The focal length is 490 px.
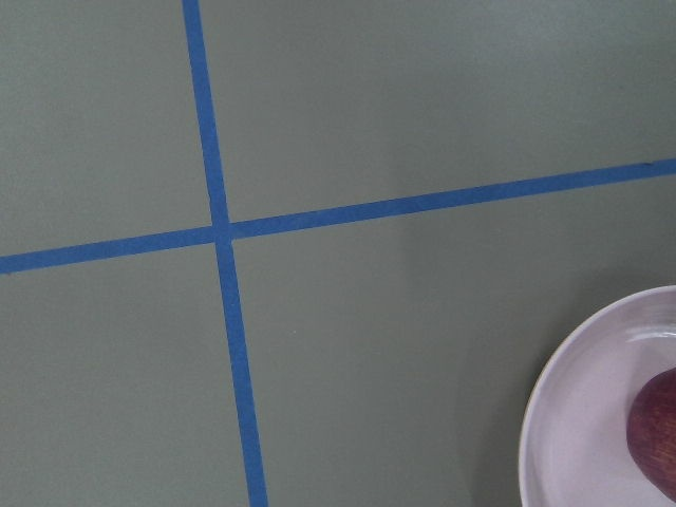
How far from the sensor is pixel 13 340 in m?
0.283

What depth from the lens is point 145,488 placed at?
0.278 metres

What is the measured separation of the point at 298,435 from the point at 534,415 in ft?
0.437

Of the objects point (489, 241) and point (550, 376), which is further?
point (489, 241)

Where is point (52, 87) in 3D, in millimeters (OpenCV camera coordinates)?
(-175, -103, 299)

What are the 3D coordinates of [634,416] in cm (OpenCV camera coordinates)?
(16.2, 8.8, 26.7)

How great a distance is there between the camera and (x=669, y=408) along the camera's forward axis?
246 mm

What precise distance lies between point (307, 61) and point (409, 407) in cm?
22.0

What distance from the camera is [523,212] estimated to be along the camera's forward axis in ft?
0.997

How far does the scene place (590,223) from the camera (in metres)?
0.305

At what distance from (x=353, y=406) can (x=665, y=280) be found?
20.8 centimetres

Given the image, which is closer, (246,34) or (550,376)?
(550,376)

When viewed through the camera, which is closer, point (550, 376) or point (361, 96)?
point (550, 376)

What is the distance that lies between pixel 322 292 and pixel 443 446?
0.115 m

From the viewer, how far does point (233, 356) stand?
288 mm

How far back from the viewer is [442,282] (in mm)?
297

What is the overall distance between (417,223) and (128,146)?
0.182 m

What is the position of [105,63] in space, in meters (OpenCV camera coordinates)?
(-0.144, -0.118, 0.302)

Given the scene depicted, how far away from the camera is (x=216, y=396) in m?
0.285

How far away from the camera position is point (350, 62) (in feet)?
1.012

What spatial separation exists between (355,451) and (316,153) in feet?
0.588
